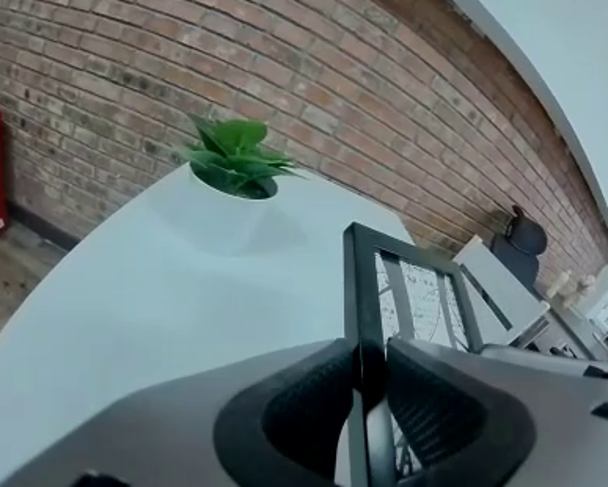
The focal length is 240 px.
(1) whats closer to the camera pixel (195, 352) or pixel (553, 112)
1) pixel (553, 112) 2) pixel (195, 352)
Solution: 2
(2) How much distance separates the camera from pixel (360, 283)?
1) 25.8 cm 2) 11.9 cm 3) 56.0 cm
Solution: 2
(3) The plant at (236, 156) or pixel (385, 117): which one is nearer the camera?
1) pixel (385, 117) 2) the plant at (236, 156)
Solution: 2
